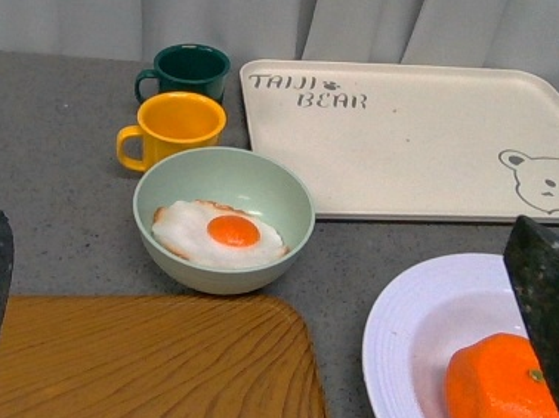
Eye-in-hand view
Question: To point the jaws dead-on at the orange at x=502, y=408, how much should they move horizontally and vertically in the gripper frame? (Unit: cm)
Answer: Right: 15.3 cm / down: 22.4 cm

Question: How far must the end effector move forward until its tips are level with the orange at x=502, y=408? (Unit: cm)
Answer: 11.8 cm

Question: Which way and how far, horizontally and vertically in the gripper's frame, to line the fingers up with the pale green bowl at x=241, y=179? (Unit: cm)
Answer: Right: 2.5 cm / down: 21.8 cm

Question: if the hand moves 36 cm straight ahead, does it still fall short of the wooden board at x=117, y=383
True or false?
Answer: False

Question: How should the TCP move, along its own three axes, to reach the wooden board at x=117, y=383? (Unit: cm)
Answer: Left: 6.0 cm / down: 24.9 cm / forward: 15.3 cm

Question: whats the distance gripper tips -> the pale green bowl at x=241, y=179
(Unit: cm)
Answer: 39.2 cm

